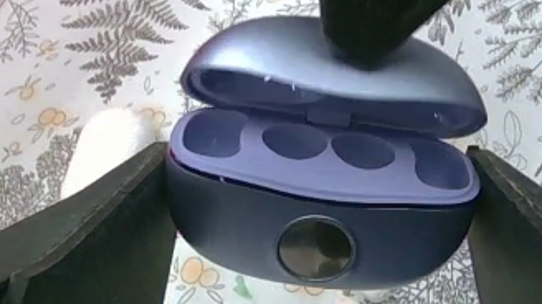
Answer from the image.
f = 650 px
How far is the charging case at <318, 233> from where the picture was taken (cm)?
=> 12.1 cm.
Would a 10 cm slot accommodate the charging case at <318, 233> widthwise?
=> Yep.
